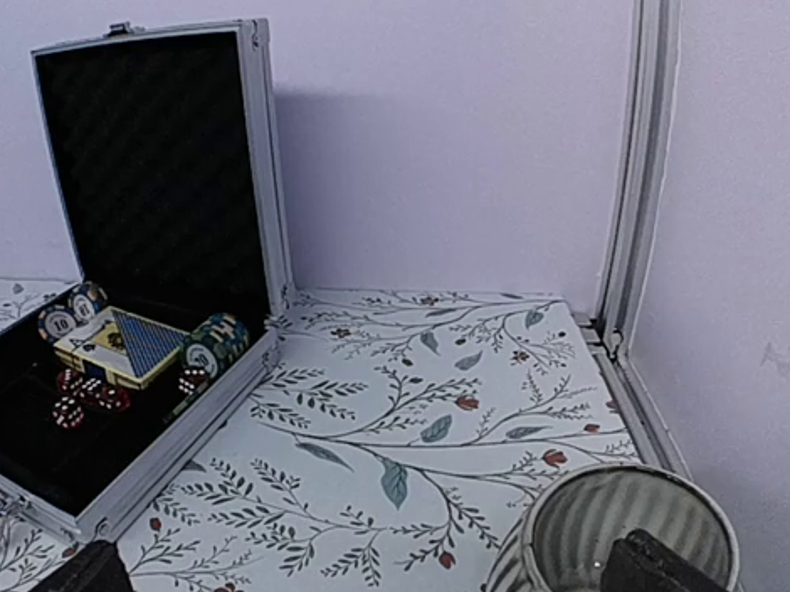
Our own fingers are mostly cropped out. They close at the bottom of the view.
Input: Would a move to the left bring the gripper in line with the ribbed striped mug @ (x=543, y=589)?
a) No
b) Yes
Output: a)
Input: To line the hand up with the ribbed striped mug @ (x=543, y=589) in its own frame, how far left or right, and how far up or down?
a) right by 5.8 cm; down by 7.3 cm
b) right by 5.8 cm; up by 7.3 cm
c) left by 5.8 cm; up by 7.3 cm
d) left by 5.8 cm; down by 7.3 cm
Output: a)
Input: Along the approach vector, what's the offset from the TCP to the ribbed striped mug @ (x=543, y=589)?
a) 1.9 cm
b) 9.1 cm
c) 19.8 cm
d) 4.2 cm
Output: d)
